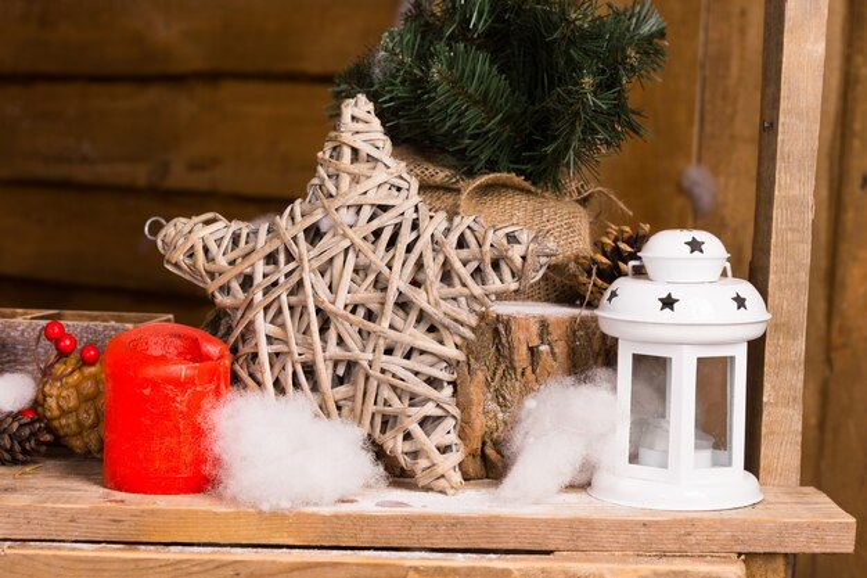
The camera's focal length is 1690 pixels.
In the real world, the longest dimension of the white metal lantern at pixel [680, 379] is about 147mm.
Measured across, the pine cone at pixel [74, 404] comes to 39mm.
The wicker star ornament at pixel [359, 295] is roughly 175mm across.
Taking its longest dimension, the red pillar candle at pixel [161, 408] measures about 91mm.
